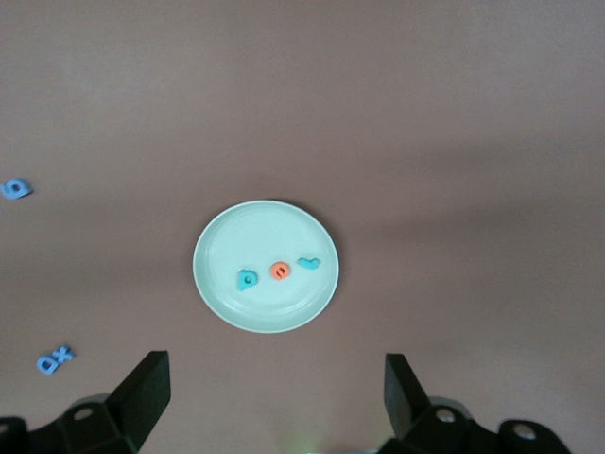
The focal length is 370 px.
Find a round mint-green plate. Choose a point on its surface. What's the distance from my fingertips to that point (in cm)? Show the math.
Where the fingertips would meet: pixel (280, 361), depth ≈ 16.4 cm
Round mint-green plate: pixel (259, 234), depth ≈ 50.2 cm
Forward = object depth − fingertip depth = 50.2 − 16.4 = 33.8 cm
Right of the fingertips ≈ -5.1 cm
Down from the fingertips ≈ -5.2 cm
Straight-line distance = √(forward² + right² + down²) = √(33.8² + (-5.1)² + (-5.2)²) = 34.6 cm
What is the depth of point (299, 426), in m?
0.62
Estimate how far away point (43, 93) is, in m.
0.45
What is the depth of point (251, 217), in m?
0.49
